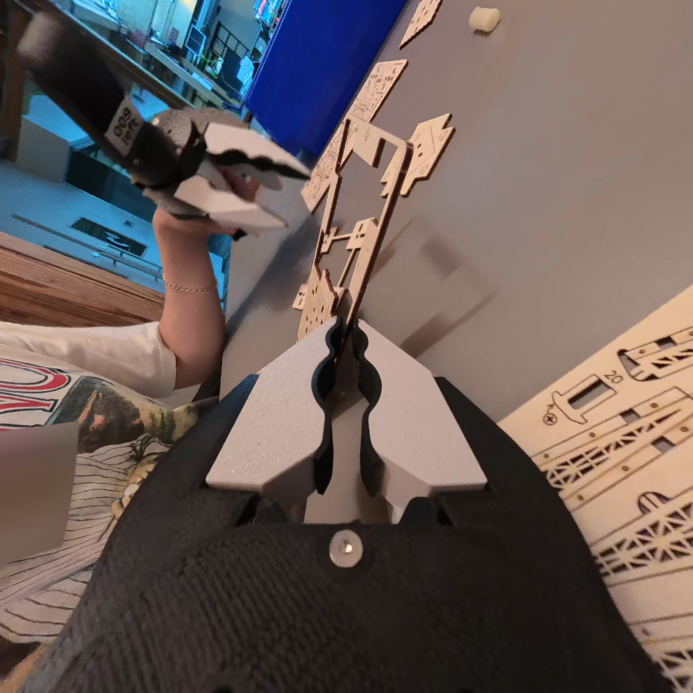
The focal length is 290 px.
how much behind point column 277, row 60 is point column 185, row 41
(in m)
4.27
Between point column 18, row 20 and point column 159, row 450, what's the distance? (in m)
5.80
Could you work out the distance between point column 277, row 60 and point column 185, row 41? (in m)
6.67
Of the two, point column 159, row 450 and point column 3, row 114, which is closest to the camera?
point column 159, row 450
